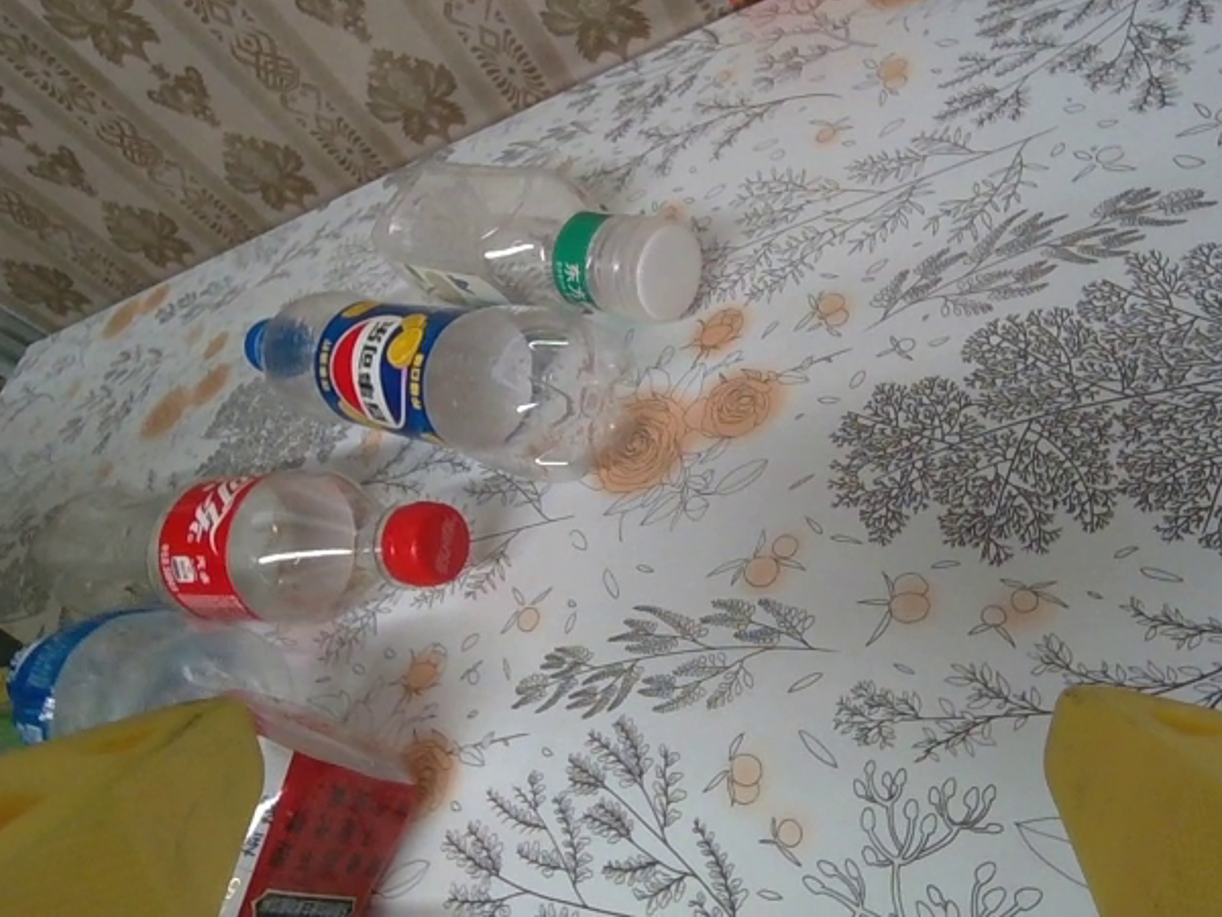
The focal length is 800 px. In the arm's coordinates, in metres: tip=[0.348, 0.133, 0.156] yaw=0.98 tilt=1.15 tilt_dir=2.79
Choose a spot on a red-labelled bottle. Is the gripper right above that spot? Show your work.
Red-labelled bottle: at (251, 545)
Where the gripper would land: (922, 878)
Error right in the image: about -0.207 m
Error up in the image: about 0.119 m
Image right, in the arm's axes = (cos(yaw), sin(yaw)) = (cos(0.98), sin(0.98)) = (0.557, 0.830)
Image up, in the arm's axes = (-sin(yaw), cos(yaw)) = (-0.830, 0.557)
Move = error right * image right + error up * image up = -0.207 * (0.557, 0.830) + 0.119 * (-0.830, 0.557) = (-0.214, -0.106) m
Target = tip + move = (0.348, 0.133) + (-0.214, -0.106) = (0.134, 0.027) m
Distance to move = sqrt((-0.214)^2 + (-0.106)^2) = 0.239 m
Lined up (within 0.02 m)? 0.239 >= 0.02, so no
